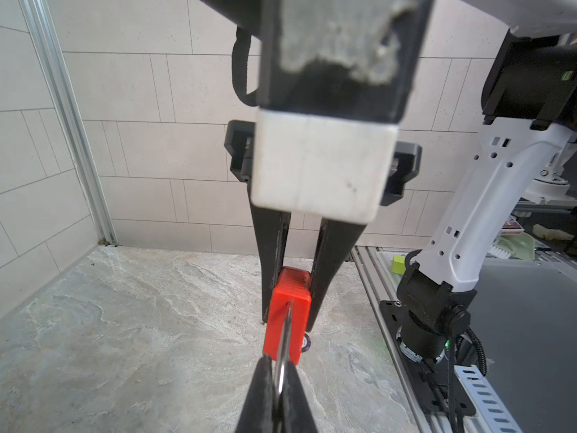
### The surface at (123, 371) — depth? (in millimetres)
350 millimetres.

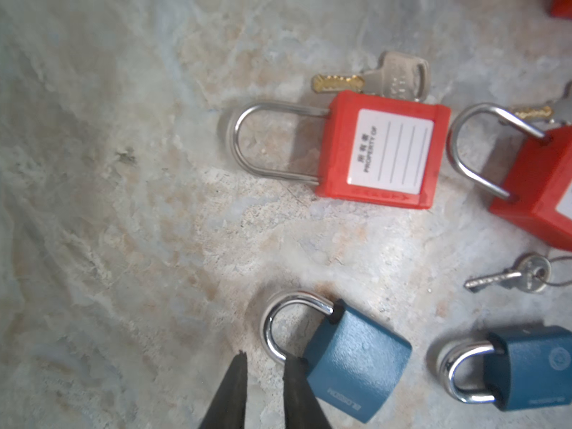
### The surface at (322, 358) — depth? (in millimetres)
111 millimetres.

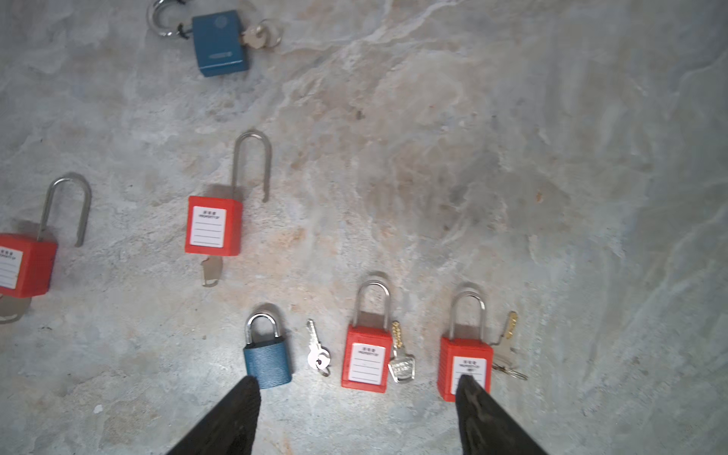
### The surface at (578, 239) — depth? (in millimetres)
233 millimetres.

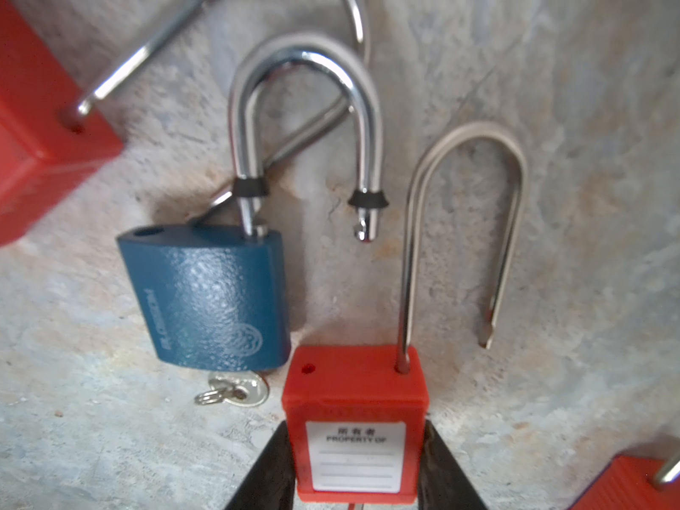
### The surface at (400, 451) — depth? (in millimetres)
75 millimetres.

